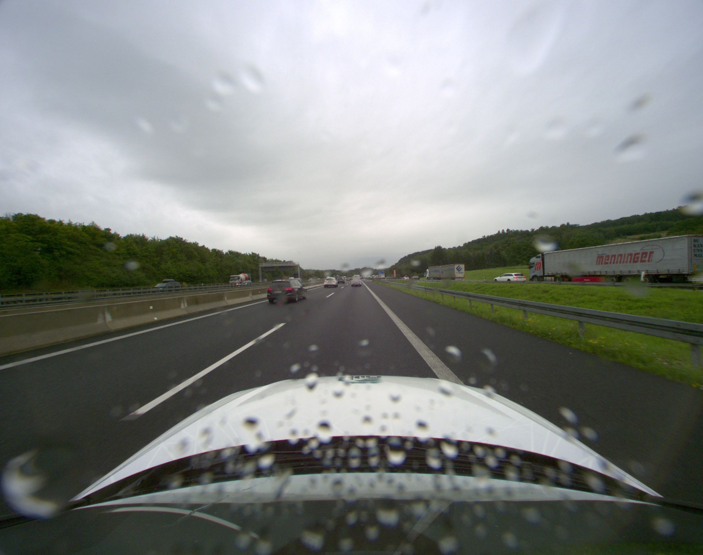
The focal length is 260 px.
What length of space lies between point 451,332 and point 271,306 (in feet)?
34.4

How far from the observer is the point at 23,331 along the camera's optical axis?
232 inches

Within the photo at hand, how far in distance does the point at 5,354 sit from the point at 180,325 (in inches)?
142

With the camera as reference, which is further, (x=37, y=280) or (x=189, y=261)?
(x=189, y=261)

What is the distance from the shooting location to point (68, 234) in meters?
45.8

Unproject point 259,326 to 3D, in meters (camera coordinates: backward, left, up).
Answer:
(-8.41, 3.11, -1.61)

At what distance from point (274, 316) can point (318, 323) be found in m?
2.67

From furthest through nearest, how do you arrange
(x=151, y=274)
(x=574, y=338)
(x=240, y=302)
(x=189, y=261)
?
1. (x=189, y=261)
2. (x=151, y=274)
3. (x=240, y=302)
4. (x=574, y=338)

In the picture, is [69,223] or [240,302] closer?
[240,302]

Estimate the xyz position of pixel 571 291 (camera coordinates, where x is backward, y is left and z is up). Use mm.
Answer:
(-12583, -10284, -718)

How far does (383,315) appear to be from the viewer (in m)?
10.6

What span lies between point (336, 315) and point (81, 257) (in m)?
59.5

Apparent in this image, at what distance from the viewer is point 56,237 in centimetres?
4255

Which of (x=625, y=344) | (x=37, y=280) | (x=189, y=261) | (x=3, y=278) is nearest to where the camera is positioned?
(x=625, y=344)

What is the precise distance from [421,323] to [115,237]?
239ft

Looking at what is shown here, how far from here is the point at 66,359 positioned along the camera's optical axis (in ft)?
16.8

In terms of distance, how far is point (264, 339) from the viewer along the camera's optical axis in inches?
256

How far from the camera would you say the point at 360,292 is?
86.0 feet

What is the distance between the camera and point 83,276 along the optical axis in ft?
142

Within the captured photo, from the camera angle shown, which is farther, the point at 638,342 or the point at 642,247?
the point at 642,247

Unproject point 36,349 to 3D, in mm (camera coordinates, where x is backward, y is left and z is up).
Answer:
(-5963, 7260, -1651)

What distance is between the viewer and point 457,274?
2378 inches

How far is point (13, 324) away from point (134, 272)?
60000 millimetres
